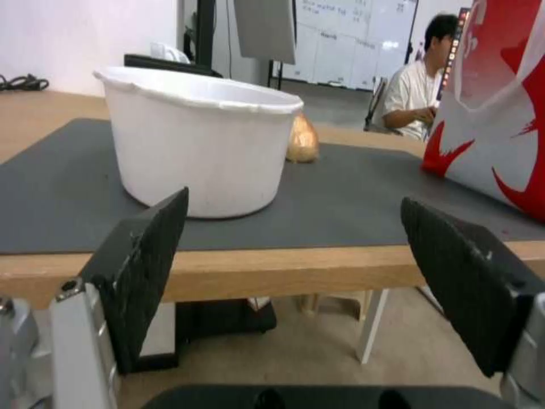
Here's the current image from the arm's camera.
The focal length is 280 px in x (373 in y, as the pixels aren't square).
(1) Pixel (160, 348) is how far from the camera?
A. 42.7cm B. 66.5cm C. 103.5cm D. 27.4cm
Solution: C
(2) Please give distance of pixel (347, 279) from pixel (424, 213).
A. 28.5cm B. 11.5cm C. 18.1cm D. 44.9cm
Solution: C
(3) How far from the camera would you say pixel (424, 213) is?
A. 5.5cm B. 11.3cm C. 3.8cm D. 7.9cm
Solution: B
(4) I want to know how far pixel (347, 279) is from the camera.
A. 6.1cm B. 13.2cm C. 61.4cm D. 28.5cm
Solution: D
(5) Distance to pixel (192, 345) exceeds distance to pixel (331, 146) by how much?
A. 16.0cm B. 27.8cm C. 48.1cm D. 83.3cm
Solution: C
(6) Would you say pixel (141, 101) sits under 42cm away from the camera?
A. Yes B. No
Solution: A
